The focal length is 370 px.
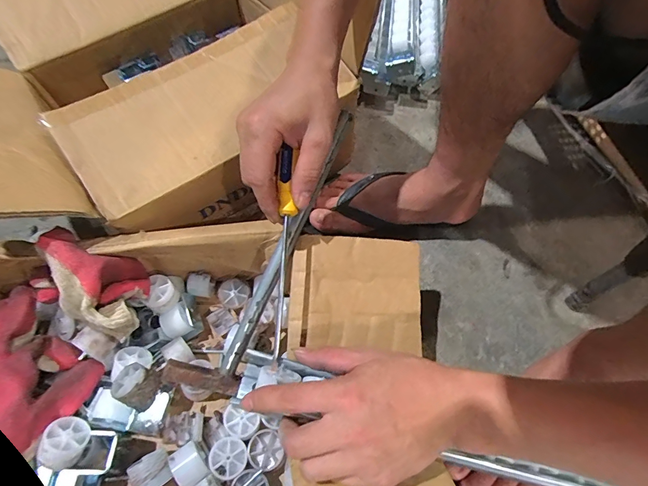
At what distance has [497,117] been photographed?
32.9cm

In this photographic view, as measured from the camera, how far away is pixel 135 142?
1.241ft

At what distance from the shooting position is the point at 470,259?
1.657ft

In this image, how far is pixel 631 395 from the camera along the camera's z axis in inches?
8.45

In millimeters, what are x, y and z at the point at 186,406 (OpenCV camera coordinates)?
(-144, 171, 383)

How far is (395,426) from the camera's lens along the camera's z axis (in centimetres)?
24.8

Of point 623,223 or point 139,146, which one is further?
point 623,223

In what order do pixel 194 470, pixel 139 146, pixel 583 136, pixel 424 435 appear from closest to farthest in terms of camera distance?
1. pixel 424 435
2. pixel 194 470
3. pixel 139 146
4. pixel 583 136

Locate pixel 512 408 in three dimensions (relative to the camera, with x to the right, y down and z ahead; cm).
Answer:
(12.0, 10.5, 23.5)

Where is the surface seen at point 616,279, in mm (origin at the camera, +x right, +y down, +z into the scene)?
(314, 39, 402)

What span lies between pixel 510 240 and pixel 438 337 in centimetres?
19.0

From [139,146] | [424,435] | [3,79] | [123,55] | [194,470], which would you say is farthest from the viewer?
[123,55]

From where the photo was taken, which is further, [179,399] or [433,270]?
[433,270]

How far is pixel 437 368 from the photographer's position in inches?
10.62

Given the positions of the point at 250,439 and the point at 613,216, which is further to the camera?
the point at 613,216

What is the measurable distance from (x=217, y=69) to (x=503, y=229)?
0.435 meters

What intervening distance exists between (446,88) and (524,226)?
0.296 m

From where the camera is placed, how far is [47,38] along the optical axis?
473 millimetres

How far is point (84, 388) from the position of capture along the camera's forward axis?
1.135 feet

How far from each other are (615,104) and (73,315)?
19.77 inches

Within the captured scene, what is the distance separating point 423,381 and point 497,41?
247mm

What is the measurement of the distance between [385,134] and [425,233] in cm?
20.4

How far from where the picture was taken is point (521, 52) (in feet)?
0.855
